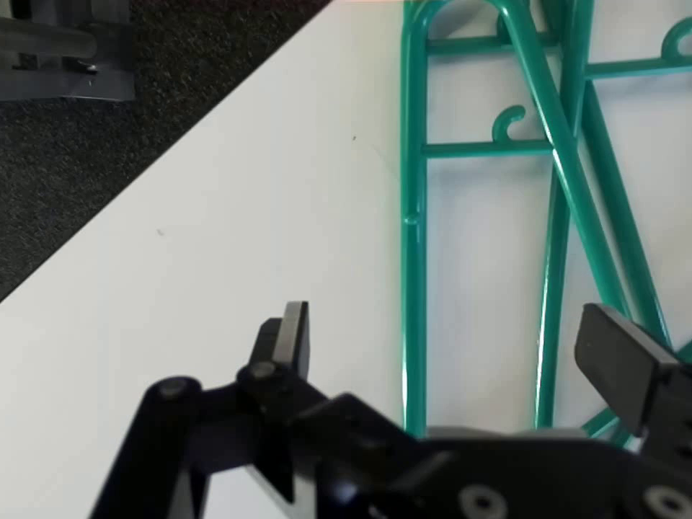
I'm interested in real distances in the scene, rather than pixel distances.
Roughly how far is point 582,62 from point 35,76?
2.889 ft

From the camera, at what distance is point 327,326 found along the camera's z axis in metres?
0.23

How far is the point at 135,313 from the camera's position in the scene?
9.29 inches

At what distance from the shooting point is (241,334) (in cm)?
23.8

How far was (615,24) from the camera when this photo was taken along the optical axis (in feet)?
0.61

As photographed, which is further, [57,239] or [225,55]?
[57,239]

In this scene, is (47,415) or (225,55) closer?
(47,415)

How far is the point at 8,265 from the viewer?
1.07 metres

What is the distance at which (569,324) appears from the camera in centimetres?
22.9

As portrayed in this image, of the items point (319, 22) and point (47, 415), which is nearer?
point (319, 22)

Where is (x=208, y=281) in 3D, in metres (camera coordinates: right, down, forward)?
(-0.064, 0.010, 0.229)

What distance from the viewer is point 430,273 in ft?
0.72

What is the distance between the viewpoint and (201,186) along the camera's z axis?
21.3cm

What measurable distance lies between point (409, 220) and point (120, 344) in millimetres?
154

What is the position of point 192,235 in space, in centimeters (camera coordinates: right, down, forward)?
(-6.9, -1.1, 22.1)

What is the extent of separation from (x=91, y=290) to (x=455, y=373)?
0.585ft
